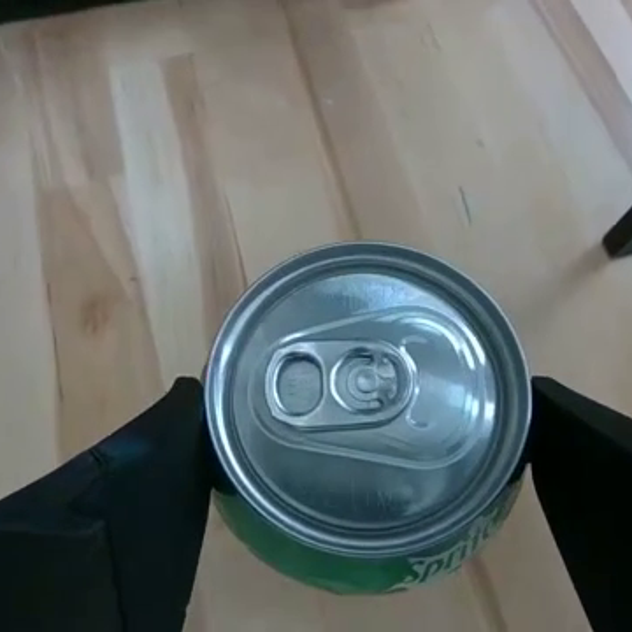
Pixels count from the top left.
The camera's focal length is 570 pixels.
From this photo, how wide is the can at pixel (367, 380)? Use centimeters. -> 5.2
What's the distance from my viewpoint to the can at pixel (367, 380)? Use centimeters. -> 9.5
